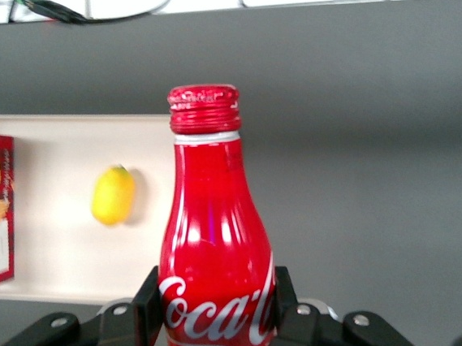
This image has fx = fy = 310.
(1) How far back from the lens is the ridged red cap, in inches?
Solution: About 4.4 inches.
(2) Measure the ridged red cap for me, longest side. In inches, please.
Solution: close to 1.0 inches
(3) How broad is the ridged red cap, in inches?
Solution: Best guess: 0.7 inches.
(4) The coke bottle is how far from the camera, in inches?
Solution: About 4.5 inches.
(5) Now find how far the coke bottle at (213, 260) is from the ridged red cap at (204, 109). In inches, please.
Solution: Somewhere around 2.2 inches.
